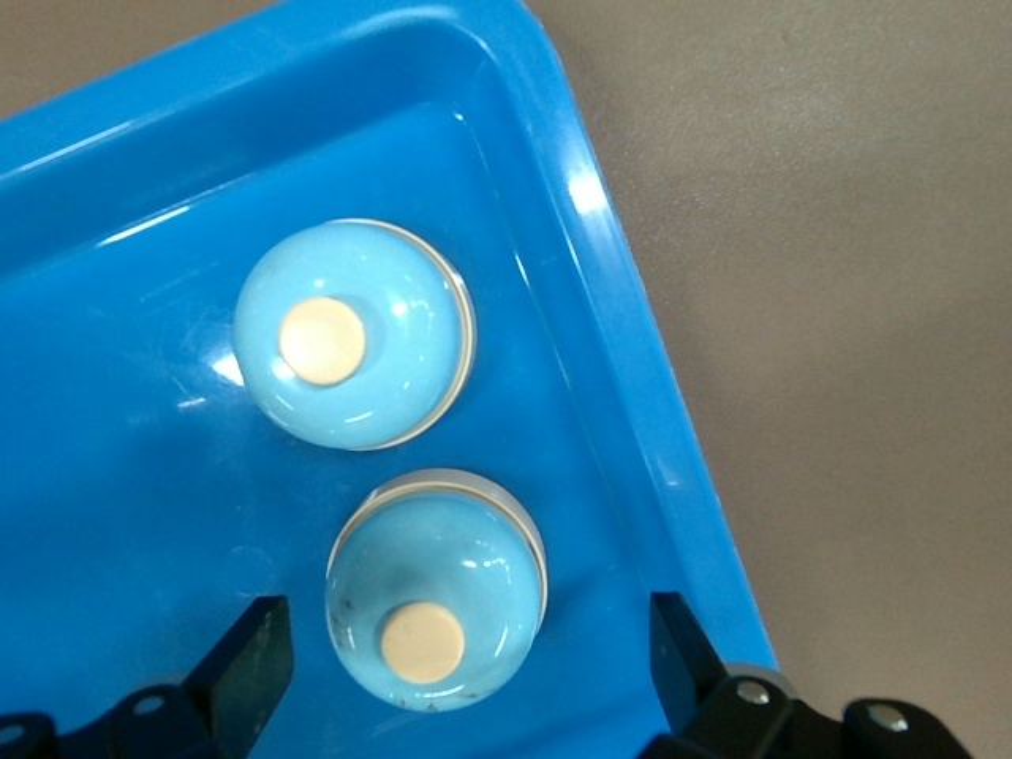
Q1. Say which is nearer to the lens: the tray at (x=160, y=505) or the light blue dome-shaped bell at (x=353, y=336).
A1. light blue dome-shaped bell

